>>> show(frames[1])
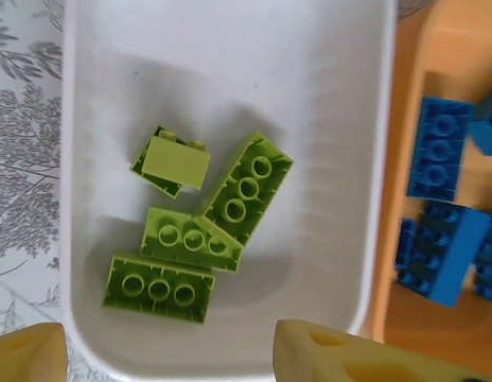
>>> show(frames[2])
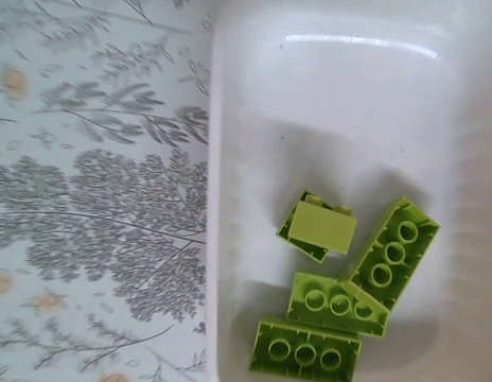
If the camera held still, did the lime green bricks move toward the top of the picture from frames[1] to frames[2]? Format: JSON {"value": "no"}
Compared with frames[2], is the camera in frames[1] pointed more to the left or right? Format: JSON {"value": "right"}
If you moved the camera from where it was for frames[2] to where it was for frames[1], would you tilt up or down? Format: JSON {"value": "down"}
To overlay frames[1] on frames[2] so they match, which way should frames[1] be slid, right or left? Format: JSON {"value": "right"}
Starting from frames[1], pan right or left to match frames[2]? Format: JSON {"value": "left"}
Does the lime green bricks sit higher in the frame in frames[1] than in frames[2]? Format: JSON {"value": "yes"}
